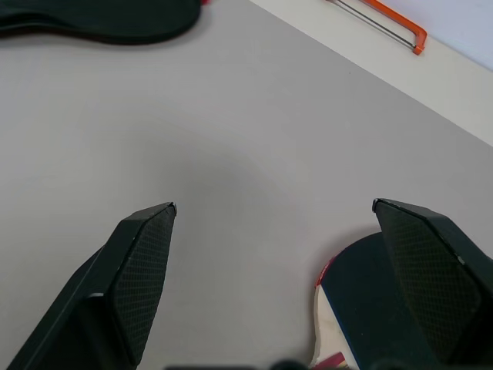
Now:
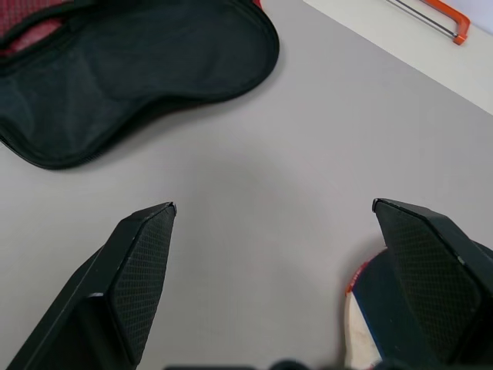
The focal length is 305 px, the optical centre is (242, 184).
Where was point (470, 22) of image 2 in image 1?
[427, 34]
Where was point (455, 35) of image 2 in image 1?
[414, 46]
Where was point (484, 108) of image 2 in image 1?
[440, 113]
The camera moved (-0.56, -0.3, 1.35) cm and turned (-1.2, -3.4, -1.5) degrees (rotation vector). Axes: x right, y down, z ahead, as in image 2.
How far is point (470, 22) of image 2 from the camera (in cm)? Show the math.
Same point in image 1: (427, 34)
Lens distortion: small
Without the rotation = (427, 34) rotated by (1.2, 3.4, 1.5) degrees = (459, 25)
Disparity in x = 459 − 470 = -11 px
Pixels from centre = 459 − 242 = 217 px
Depth = (focal length × move right − pixels from centre × move ahead) ÷ disparity = (305 × (-0.56) − 217 × 1.35) ÷ (-11) = (-170.8 − 292.95) ÷ (-11) = -463.75 ÷ (-11) = 42.2 cm
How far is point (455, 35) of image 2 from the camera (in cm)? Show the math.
Same point in image 1: (414, 46)
Lens distortion: small
Without the rotation = (414, 46) rotated by (1.2, 3.4, 1.5) degrees = (444, 38)
Disparity in x = 444 − 455 = -11 px
Pixels from centre = 444 − 242 = 202 px
Depth = (focal length × move right − pixels from centre × move ahead) ÷ disparity = (305 × (-0.56) − 202 × 1.35) ÷ (-11) = (-170.8 − 272.7) ÷ (-11) = -443.5 ÷ (-11) = 40.3 cm
